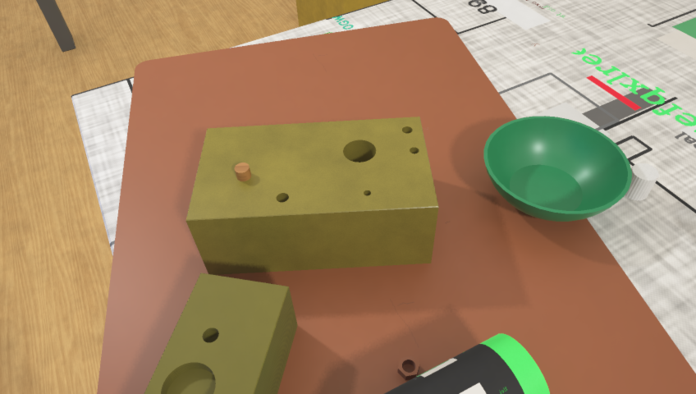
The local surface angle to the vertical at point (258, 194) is 90 deg.
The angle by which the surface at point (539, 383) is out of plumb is 54 deg.
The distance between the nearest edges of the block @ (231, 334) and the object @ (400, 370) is 75 mm.
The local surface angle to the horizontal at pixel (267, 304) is 0 deg.
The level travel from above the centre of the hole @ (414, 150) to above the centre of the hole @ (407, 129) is 25 mm.
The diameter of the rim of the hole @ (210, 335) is 10 mm.
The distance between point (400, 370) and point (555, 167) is 241 mm.
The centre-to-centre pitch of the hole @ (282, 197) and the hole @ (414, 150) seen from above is 107 mm.
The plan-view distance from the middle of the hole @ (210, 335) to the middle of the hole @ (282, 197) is 104 mm.
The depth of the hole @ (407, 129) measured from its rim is 6 mm.
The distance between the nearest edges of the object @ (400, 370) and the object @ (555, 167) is 144 mm.
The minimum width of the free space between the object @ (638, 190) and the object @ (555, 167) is 14 mm.
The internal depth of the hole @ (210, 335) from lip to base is 11 mm.
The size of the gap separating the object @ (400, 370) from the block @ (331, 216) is 79 mm.
